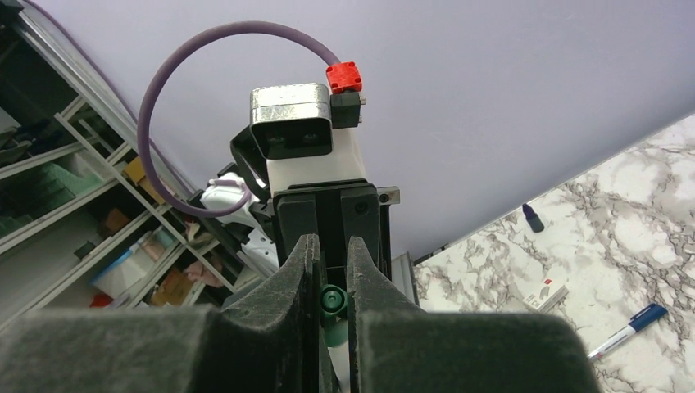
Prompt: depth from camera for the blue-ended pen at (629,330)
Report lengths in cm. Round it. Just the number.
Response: 40

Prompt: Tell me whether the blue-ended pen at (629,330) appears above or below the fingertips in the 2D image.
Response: below

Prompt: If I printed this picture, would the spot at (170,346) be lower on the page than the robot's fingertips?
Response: yes

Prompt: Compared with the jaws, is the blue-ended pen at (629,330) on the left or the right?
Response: right

